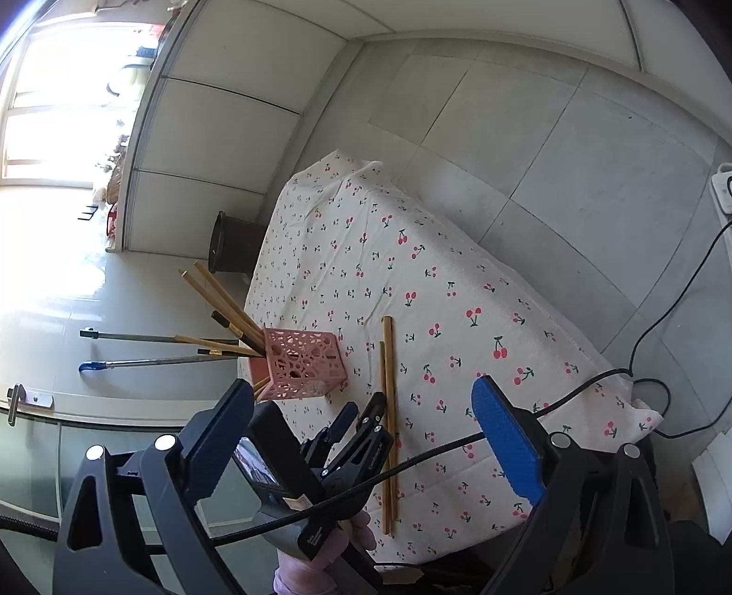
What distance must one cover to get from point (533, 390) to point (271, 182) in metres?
1.30

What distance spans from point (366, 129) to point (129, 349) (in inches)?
42.51

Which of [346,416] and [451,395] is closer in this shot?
[451,395]

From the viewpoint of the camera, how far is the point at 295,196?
0.51 metres

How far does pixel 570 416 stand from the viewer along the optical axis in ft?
0.50

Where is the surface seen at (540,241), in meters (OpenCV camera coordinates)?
(0.292, -0.095, 0.414)

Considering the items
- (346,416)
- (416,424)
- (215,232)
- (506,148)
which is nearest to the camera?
(416,424)

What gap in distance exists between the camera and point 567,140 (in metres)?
0.36

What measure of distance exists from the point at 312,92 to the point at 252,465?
1.28 metres

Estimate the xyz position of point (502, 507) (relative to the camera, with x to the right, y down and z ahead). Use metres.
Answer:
(0.116, 0.176, 0.174)

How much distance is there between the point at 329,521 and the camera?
16.0 centimetres

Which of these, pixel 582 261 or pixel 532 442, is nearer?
pixel 532 442

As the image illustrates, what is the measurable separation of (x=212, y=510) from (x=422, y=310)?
2.096 ft

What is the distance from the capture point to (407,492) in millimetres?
255

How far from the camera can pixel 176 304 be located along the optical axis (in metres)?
0.98

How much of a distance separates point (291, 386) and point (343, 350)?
0.268ft

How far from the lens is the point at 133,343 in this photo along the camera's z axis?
0.74 m

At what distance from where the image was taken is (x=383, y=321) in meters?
0.30

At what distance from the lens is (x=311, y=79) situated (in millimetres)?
933

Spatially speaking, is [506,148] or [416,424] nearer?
[416,424]

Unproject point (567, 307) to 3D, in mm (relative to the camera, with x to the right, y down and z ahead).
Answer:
(317, 14, 373)

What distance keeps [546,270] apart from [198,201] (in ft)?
4.22

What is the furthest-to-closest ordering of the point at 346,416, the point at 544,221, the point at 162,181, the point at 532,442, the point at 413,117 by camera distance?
the point at 162,181
the point at 413,117
the point at 544,221
the point at 346,416
the point at 532,442
